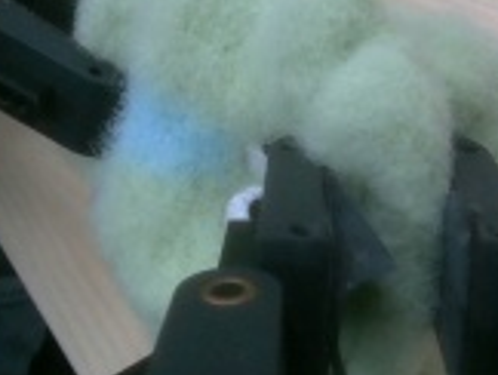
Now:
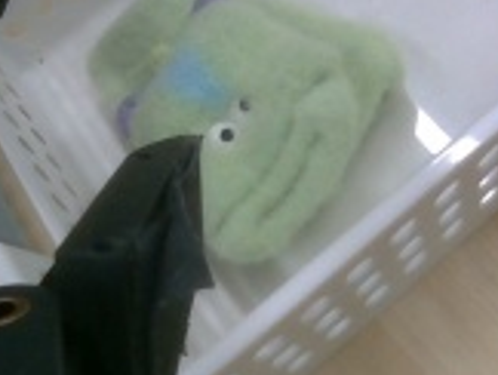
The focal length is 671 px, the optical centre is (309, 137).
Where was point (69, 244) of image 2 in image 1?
on the gripper
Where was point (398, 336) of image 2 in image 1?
out of view
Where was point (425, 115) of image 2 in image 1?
out of view
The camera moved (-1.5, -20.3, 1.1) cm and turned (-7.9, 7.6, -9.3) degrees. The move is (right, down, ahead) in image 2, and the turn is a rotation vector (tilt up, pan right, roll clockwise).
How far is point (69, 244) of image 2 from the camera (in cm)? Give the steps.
Same point in image 1: it moves with the camera, so can't triangulate
Depth: about 7.2 cm
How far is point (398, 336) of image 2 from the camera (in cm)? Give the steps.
Same point in image 1: out of view, so can't triangulate
Depth: about 21.1 cm
